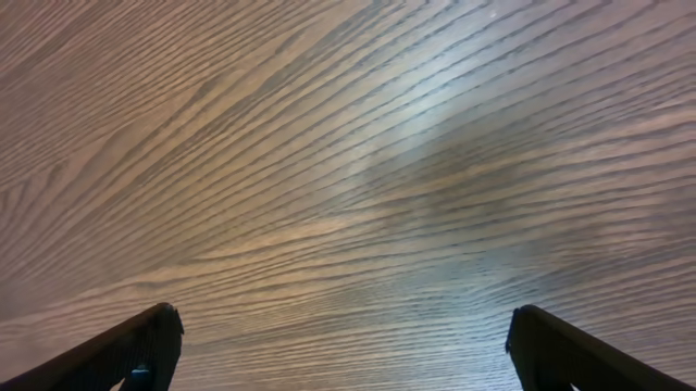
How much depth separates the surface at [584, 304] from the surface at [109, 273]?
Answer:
0.115 metres
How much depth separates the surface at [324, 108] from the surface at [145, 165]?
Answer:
0.054 metres
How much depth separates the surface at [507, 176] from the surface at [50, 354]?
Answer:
0.163 metres
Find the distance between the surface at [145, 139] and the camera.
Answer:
0.281 metres
